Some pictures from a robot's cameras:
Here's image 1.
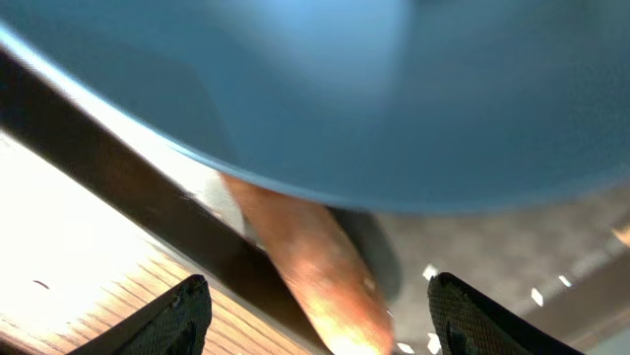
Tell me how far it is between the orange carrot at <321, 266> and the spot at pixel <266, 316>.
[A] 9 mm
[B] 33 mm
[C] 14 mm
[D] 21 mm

B

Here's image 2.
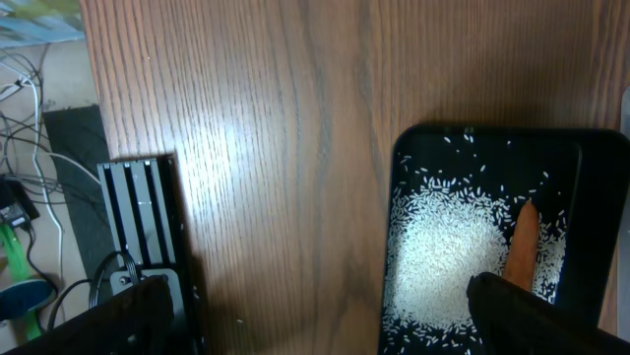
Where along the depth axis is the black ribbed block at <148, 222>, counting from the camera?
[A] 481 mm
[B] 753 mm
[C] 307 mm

C

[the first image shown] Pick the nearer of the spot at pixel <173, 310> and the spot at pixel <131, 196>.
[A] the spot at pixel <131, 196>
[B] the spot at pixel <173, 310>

B

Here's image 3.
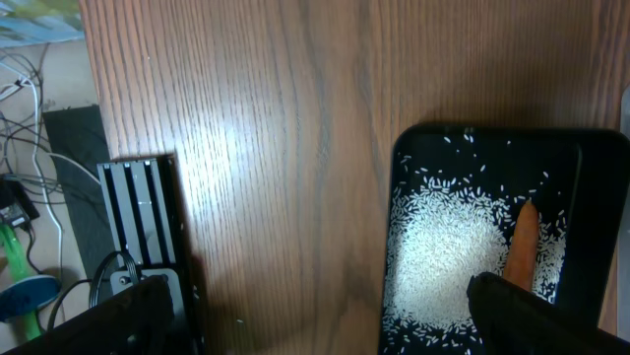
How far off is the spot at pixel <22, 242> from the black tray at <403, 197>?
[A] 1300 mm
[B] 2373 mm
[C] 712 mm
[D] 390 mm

A

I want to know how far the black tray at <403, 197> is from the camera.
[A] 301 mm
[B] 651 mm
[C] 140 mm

A

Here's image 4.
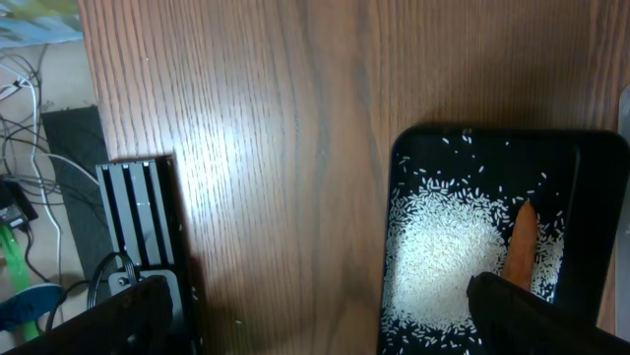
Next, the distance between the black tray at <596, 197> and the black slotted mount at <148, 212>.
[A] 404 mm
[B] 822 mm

A

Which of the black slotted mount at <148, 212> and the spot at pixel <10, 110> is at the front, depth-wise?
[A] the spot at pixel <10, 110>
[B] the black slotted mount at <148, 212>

B

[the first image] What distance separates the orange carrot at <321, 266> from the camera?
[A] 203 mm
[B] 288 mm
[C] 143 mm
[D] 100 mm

D

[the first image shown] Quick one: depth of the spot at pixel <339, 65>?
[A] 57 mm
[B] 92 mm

B

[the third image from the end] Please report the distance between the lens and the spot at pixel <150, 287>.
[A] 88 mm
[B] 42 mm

A

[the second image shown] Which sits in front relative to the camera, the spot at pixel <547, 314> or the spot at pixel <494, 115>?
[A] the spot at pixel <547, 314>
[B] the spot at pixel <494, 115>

A

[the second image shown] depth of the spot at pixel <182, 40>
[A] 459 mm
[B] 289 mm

B

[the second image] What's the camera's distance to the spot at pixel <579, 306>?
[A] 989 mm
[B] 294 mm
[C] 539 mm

B

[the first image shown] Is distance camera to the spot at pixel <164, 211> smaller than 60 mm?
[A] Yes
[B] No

B

